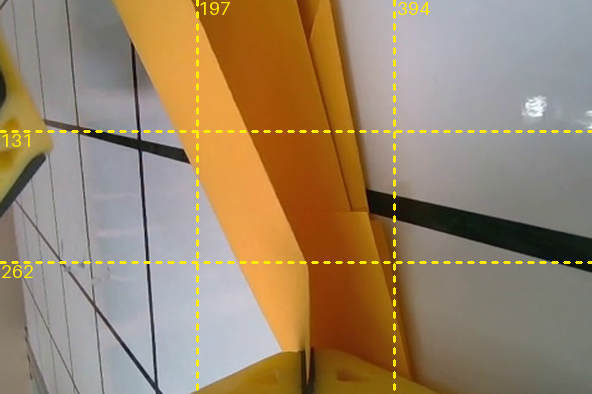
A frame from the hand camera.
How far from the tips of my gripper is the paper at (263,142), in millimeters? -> approx. 45 millimetres
